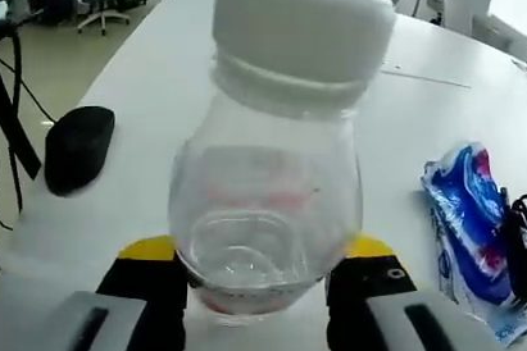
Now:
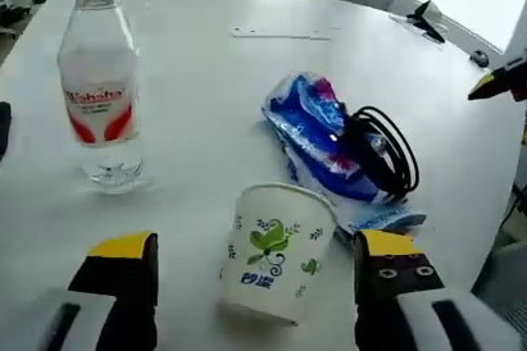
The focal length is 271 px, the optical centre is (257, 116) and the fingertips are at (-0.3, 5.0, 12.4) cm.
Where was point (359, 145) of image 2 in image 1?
[513, 243]
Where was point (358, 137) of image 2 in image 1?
[515, 236]
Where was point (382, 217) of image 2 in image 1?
[507, 325]
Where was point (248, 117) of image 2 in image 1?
[403, 183]
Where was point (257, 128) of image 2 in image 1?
[412, 200]
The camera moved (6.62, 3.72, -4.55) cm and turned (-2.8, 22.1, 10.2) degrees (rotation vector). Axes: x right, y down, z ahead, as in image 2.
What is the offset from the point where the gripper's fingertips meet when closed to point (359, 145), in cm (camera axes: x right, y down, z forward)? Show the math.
Match in image 1: (513, 243)
Lens distortion: too large to triangulate
Estimated depth ≈ 24.9 cm
Right of the camera ≈ 9.9 cm
Down from the camera ≈ 2.8 cm
From the fingertips = (right, down, depth) - fingertips = (9.9, 2.8, 24.9) - (-0.3, 5.0, 12.4) = (10.2, -2.2, 12.5) cm
Between the fingers? no
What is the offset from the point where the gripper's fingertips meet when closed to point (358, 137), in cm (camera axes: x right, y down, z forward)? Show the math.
Match in image 1: (515, 236)
Lens distortion: too large to triangulate
Estimated depth ≈ 25.3 cm
Right of the camera ≈ 9.9 cm
Down from the camera ≈ 2.1 cm
From the fingertips = (right, down, depth) - fingertips = (9.9, 2.1, 25.3) - (-0.3, 5.0, 12.4) = (10.2, -2.9, 12.9) cm
Between the fingers? no
